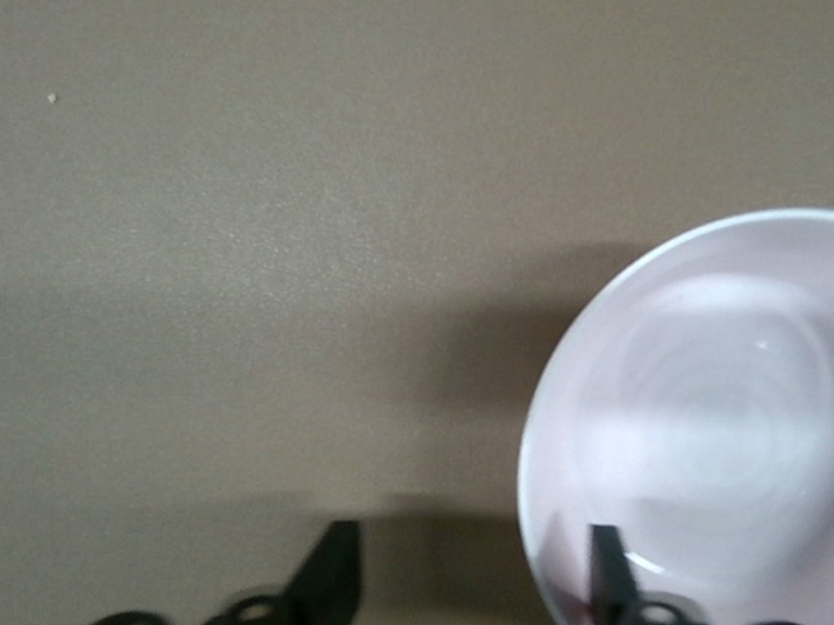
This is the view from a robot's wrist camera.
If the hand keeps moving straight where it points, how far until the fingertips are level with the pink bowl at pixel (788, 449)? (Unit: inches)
Still 0.7 inches.
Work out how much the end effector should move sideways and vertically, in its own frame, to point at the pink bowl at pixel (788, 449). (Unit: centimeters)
You'd move 8.8 centimeters right and 2.9 centimeters up.
